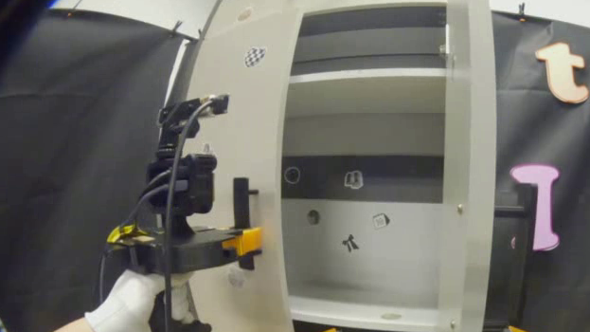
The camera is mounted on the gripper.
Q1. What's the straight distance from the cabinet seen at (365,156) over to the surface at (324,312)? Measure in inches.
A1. Approximately 5.2 inches

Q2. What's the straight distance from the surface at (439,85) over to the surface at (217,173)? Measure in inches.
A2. Approximately 4.8 inches

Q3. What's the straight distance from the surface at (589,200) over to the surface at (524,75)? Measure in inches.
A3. Approximately 6.5 inches

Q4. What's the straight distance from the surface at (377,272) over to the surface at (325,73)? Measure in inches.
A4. Approximately 6.8 inches

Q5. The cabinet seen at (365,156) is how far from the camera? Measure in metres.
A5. Approximately 0.228 metres

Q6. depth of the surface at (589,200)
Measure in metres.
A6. Approximately 0.188 metres

